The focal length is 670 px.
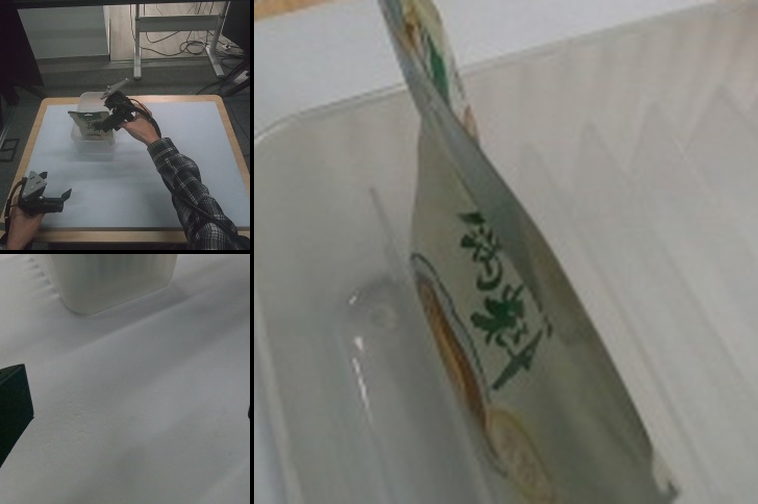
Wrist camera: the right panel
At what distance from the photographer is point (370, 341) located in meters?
0.253

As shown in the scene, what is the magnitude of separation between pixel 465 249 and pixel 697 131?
0.430 feet

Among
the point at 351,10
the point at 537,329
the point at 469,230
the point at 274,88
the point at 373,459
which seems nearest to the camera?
the point at 537,329

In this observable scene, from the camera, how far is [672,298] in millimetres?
262

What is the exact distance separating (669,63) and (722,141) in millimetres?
40

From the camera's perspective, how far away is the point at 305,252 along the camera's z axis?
0.746ft

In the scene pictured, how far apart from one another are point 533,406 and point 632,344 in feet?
0.350

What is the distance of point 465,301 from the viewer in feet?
0.584

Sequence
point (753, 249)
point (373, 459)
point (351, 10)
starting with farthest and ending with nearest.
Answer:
point (351, 10)
point (753, 249)
point (373, 459)

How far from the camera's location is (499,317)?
0.166 metres

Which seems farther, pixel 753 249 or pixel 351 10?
pixel 351 10

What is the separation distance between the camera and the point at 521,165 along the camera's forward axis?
244 mm

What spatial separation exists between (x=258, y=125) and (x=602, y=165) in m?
0.159

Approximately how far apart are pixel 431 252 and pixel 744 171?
0.420 feet

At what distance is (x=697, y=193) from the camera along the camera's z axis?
0.265m

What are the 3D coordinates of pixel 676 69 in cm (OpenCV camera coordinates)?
(6.1, -6.5, 23.9)

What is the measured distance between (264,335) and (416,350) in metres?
0.094

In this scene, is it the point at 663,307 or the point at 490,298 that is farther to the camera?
the point at 663,307

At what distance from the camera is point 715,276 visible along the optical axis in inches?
10.28

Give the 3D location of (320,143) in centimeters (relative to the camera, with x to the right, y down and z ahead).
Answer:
(-5.6, -3.3, 19.8)

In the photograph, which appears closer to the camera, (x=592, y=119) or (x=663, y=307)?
(x=592, y=119)

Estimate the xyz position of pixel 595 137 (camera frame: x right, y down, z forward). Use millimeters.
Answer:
(33, -43, 249)

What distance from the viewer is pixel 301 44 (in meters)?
0.330
